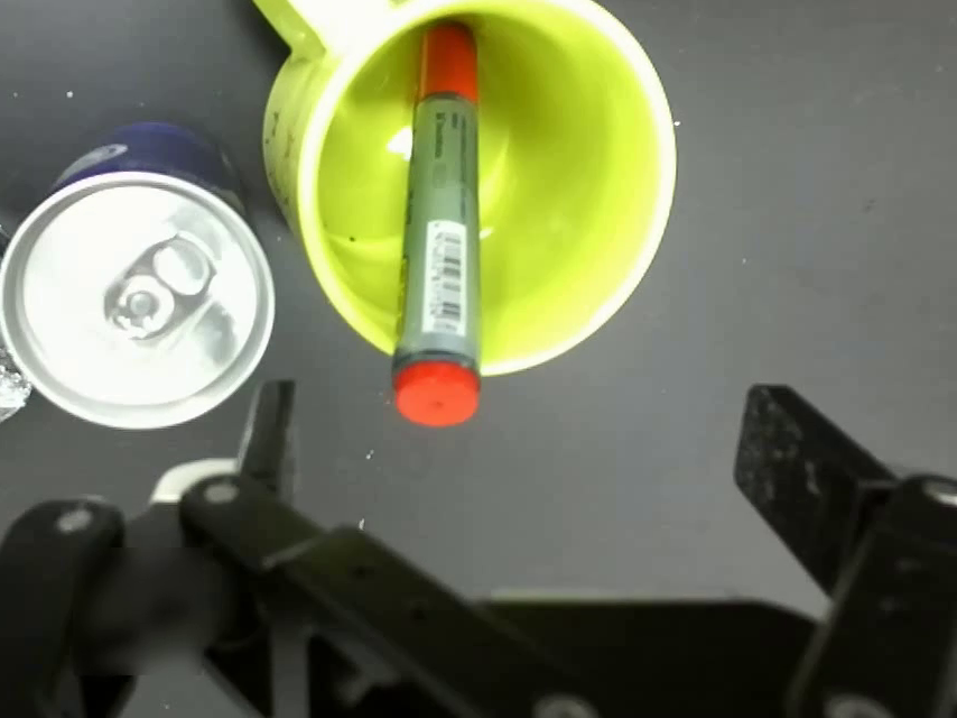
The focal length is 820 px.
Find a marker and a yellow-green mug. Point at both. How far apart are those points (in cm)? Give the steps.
Marker: pixel (446, 167), depth: about 19.5 cm
Yellow-green mug: pixel (591, 180), depth: about 20.9 cm
Gap in the image plane: about 3.8 cm
Depth gap = 20.9 - 19.5 = 1.4 cm
Straight-line distance = sqrt(gap in the image plane^2 + depth gap^2) = sqrt(3.8^2 + 1.4^2) = 4.0 cm
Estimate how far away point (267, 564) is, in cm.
9.3
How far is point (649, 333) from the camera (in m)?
0.31
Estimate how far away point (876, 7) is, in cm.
28.9
